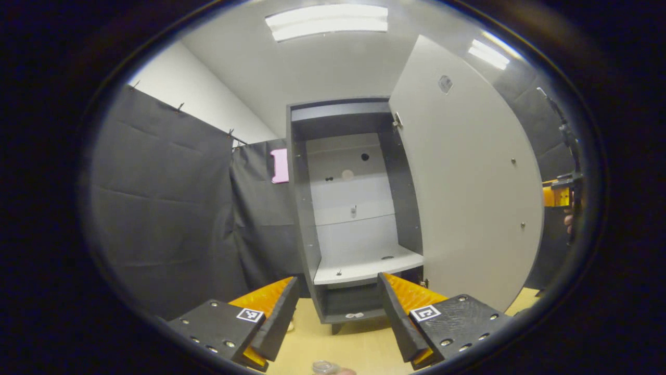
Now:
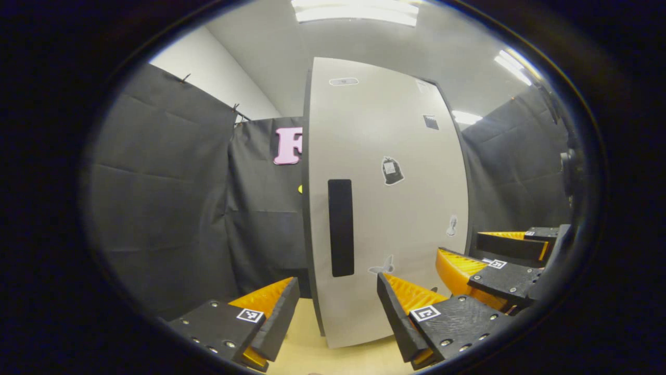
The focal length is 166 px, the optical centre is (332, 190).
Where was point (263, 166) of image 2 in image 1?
[263, 186]
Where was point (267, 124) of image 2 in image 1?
[262, 147]
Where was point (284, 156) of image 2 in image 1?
[280, 175]
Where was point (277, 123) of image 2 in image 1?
[271, 145]
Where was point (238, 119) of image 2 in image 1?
[235, 143]
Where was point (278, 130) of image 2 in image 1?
[272, 152]
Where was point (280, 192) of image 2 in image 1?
[280, 208]
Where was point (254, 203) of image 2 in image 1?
[259, 219]
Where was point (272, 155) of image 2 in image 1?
[269, 175]
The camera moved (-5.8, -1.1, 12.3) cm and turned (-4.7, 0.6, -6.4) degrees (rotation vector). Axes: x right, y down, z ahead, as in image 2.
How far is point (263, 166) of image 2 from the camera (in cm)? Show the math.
In image 1: (263, 186)
Lens distortion: small
With the camera's turn undone = (263, 186) rotated by (4.7, -0.6, 6.4) degrees = (262, 164)
Disparity in y = 164 − 166 = -2 px, too small to triangulate
Depth ≈ 103.0 cm
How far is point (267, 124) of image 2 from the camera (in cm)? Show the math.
In image 1: (262, 147)
Lens distortion: too large to triangulate
Depth ≈ 112.2 cm
